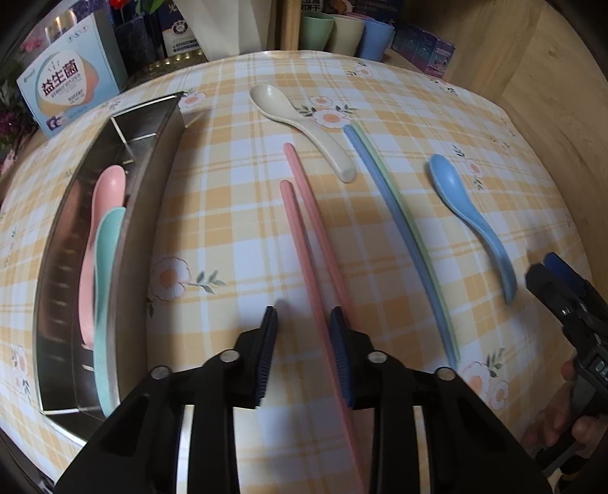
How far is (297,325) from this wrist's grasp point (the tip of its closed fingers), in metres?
0.007

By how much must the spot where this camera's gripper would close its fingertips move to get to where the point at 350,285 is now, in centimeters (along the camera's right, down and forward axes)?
(3.0, -1.5, 1.1)

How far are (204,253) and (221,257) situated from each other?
0.041ft

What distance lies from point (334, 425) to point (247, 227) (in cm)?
13.6

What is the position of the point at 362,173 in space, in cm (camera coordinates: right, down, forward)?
(4.9, -6.6, 18.1)

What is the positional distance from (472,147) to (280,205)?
274 mm

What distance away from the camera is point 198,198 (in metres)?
0.160

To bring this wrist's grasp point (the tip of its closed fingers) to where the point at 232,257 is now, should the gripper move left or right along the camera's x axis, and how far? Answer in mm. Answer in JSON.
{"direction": "left", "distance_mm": 44}

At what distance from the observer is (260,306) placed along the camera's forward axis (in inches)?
5.22

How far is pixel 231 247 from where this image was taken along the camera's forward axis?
5.76 inches

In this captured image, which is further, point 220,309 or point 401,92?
point 401,92

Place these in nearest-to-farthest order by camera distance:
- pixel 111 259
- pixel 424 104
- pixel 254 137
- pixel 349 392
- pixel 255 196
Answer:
pixel 349 392, pixel 111 259, pixel 255 196, pixel 254 137, pixel 424 104

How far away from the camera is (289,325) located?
0.129 metres

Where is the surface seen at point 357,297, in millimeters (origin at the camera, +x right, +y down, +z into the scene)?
(33, 27, 139)

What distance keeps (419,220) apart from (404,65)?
512 millimetres

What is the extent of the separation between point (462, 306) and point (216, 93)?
0.339 m

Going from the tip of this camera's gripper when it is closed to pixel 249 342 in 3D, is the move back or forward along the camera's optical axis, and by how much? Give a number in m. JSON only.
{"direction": "back", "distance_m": 0.043}

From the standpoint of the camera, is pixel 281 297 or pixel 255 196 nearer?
pixel 281 297

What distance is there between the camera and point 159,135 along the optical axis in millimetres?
135

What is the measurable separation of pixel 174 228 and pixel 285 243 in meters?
0.082

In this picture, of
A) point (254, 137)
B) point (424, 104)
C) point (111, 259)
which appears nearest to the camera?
point (111, 259)

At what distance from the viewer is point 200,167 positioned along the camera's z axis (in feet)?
0.568

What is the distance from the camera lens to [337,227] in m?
0.158

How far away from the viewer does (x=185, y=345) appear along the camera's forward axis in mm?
118

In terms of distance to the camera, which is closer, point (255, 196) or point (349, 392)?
point (349, 392)

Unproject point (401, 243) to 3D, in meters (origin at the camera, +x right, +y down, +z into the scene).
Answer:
(0.070, -0.007, 0.157)

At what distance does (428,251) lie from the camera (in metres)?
0.156
